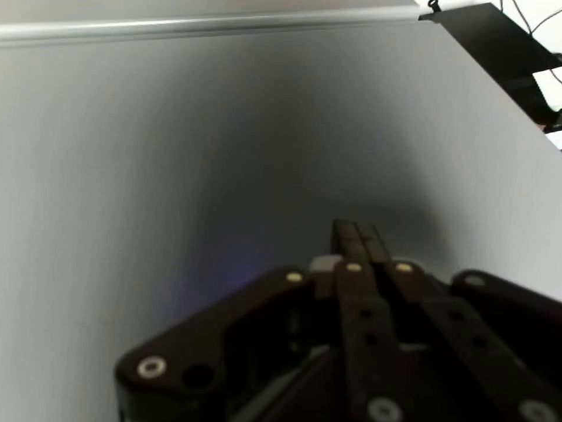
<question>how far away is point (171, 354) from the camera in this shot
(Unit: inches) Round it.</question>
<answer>4in.</answer>
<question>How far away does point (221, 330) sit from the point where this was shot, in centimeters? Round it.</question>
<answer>10cm, roughly.</answer>
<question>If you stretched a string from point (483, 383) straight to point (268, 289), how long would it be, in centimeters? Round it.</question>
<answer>approx 6cm</answer>
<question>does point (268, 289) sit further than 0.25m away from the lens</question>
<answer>No.</answer>
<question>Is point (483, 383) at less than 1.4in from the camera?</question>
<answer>No.</answer>
